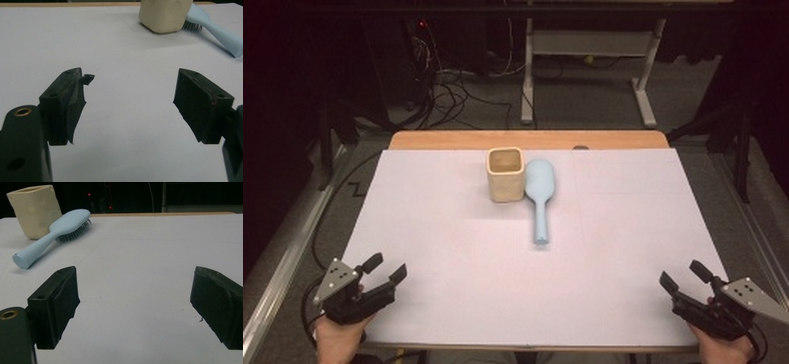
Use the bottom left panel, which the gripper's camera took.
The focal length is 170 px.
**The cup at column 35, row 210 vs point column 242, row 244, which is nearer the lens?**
point column 242, row 244

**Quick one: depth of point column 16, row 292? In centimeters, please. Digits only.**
24.3

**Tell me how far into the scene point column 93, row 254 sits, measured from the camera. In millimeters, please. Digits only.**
311

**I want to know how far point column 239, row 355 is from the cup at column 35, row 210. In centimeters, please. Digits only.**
40.6

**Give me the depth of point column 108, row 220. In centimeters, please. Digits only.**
46.8

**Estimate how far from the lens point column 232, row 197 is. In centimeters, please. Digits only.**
139.4

